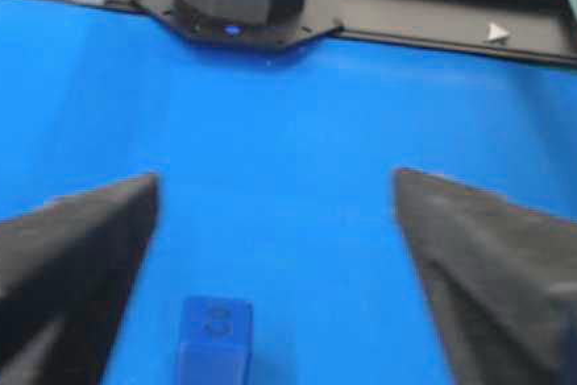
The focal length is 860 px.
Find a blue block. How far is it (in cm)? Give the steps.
Location: (215, 332)
Endpoints: (180, 346), (251, 351)
Span in the image = √((251 - 180)² + (351 - 346)²) = 71 px
Physical span ≈ 3.6 cm
Distance = focal length · physical span / span in the image = 860 · 3.6 / 71 = 43.6 cm
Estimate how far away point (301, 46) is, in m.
0.751
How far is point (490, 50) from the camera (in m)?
0.793
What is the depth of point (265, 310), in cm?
50.7
